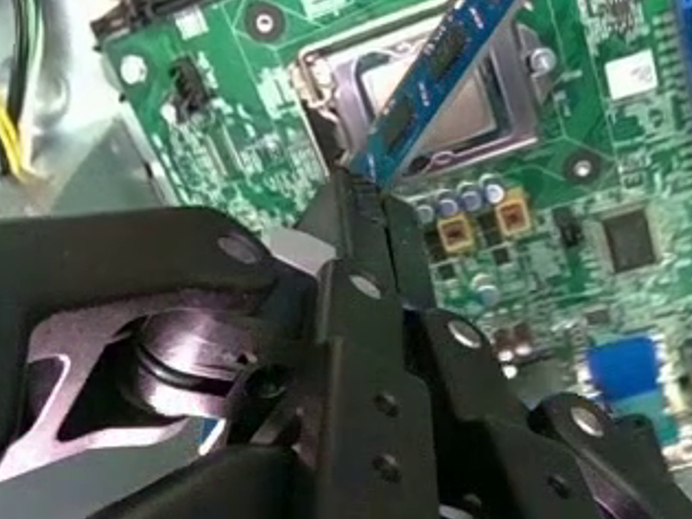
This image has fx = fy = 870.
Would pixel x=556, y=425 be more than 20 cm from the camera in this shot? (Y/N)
N.
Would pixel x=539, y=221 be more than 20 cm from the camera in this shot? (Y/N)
Y.
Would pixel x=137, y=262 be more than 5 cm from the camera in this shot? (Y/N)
Y.
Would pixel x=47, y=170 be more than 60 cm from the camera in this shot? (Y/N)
N.
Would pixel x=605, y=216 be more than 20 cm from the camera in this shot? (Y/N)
Y.
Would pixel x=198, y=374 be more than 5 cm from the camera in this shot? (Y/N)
Y.
